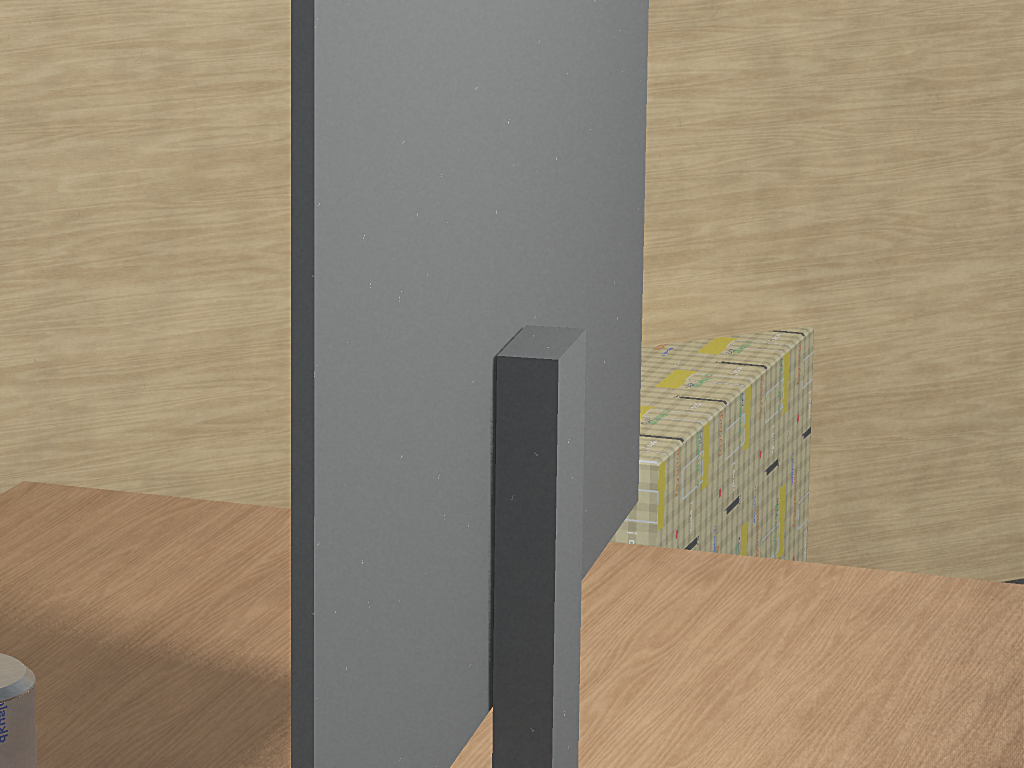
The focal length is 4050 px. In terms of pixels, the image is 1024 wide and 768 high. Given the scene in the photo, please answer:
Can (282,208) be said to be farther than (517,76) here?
Yes

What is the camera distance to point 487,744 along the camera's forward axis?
2004 millimetres

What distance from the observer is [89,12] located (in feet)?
14.107

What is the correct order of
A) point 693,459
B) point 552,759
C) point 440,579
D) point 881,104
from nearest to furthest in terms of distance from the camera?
point 440,579, point 552,759, point 693,459, point 881,104

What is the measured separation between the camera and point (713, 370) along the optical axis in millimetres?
4641

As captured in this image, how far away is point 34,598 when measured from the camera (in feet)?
7.320

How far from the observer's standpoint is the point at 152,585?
7.407 ft

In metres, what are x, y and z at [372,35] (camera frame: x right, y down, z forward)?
(-0.048, -0.119, 1.384)

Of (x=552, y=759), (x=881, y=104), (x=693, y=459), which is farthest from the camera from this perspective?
(x=881, y=104)

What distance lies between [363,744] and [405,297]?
0.528ft

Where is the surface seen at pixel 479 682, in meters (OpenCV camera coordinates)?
(-0.013, 0.120, 1.623)

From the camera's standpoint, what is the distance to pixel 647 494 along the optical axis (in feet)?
13.976

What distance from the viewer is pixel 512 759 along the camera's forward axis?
1.648 m

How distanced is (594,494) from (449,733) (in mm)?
288

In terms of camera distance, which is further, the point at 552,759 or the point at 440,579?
the point at 552,759

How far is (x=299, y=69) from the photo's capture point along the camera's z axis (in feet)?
4.307

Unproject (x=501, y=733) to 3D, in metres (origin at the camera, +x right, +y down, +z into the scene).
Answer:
(-0.004, 0.142, 1.647)

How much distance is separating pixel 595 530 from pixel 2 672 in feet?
0.927

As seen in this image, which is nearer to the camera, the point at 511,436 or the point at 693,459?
the point at 511,436

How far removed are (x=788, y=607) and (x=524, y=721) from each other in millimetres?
608

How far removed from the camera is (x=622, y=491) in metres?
1.912

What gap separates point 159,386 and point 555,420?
285.8 cm

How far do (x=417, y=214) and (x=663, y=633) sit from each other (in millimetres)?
753
